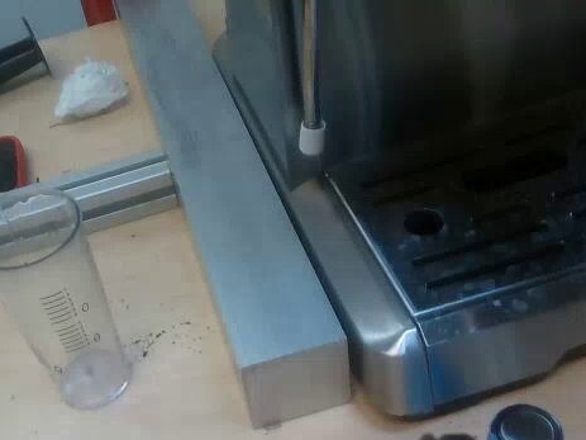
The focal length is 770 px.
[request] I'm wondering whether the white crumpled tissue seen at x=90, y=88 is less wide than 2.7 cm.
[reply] no
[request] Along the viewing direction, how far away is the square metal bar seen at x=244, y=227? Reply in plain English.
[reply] Somewhere near 41.5 cm.
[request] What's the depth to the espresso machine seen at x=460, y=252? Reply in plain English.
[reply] It's about 36.4 cm away.
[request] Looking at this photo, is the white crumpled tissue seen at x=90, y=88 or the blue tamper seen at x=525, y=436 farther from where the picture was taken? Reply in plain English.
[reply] That's the white crumpled tissue.
